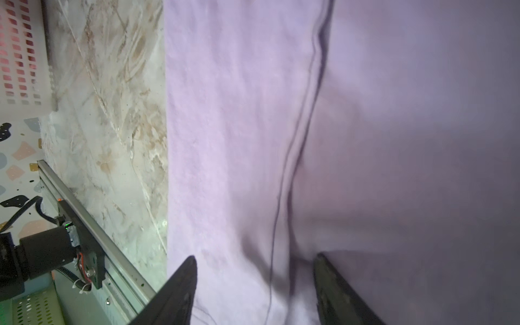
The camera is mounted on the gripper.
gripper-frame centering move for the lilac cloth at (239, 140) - left 0.009 m, up 0.047 m
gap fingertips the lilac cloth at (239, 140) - 0.065 m
